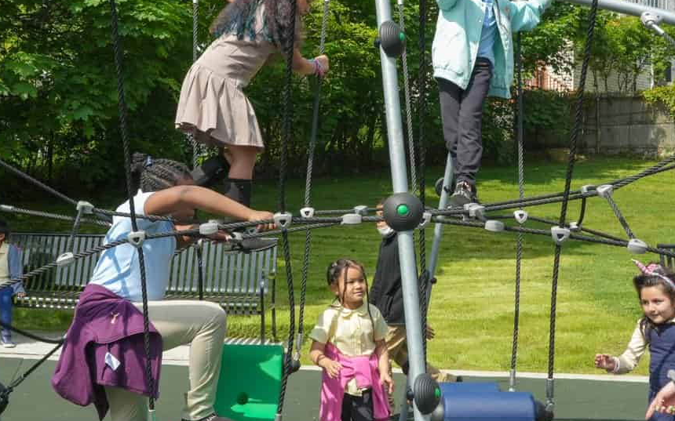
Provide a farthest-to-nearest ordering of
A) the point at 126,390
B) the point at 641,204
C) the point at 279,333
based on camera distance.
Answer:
the point at 641,204 → the point at 279,333 → the point at 126,390

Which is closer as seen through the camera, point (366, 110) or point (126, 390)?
point (126, 390)

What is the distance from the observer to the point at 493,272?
14.5 meters

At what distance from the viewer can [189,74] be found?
4.66 metres

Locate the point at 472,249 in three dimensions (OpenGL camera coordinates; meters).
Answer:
(2.15, -0.62, -16.61)

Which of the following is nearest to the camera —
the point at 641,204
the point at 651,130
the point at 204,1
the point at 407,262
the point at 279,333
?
the point at 407,262

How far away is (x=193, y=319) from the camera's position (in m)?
4.62

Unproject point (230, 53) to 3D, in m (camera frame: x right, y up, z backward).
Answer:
(-0.49, 0.72, -4.76)

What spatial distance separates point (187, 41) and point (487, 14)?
25.4 ft

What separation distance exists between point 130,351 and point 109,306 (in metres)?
0.21

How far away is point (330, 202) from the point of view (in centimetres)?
1920

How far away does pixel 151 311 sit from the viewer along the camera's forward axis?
4525 millimetres

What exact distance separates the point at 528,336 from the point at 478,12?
5.55 metres

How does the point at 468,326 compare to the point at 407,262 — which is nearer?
the point at 407,262

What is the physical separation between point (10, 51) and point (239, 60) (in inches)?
326

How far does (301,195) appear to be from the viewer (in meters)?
17.7

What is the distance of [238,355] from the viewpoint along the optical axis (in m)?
4.95

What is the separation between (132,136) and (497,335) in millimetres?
6034

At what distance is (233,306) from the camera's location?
994 cm

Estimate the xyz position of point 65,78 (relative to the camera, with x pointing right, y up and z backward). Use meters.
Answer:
(-3.04, 1.47, -11.54)

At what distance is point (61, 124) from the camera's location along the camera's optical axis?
11926 millimetres

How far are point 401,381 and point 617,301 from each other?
15.7ft
